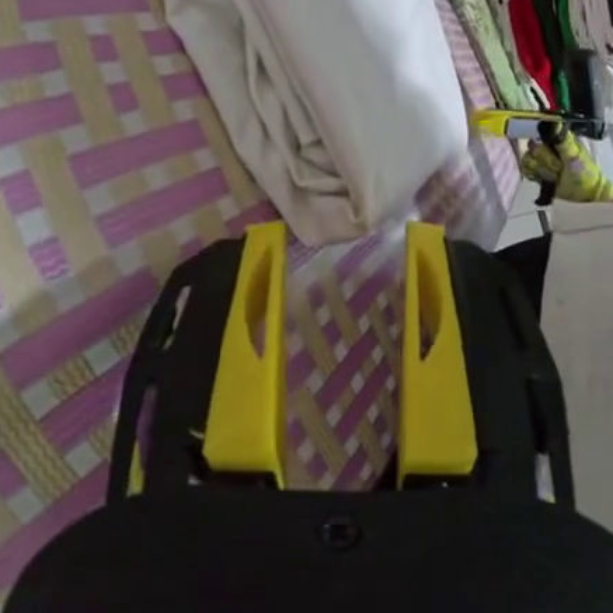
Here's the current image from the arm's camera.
The range from the camera to point (277,171) is 214 mm.
Of point (139,191) and point (239,142), the one in front from the camera's view is point (139,191).
The estimated depth of point (117,31) from the camera is 157 mm.
Point (392,342) appears at a camera distance of 298 mm.
Weighing point (342,453) against point (122,181) for camera distance, the nearer is point (122,181).
Point (139,191) and point (277,171) are 80 mm apart.
From point (117,31) to point (239,142) it is 91 mm.
